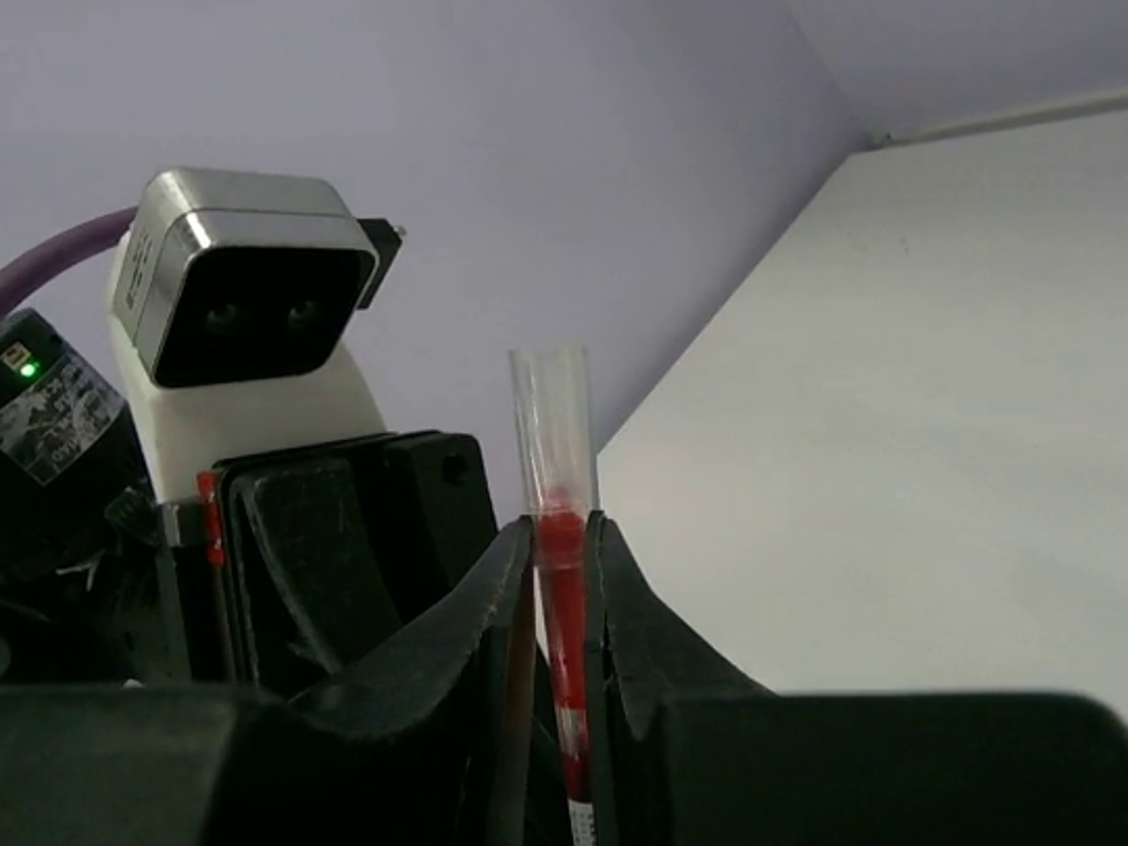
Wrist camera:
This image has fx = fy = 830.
what is distance of the small pale sticker seen at (57,419) to the camera
[metres] A rough figure will do. Answer in JSON.
=> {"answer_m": 0.20}
To grasp the small pale sticker seen at (57,419), what opening width is needed, in metres? A rough figure will do. Answer in JSON.
=> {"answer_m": 0.02}
How long is the small pale sticker seen at (57,419), measured along its longest visible side, in metres? A rough figure will do. Answer in JSON.
=> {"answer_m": 0.03}
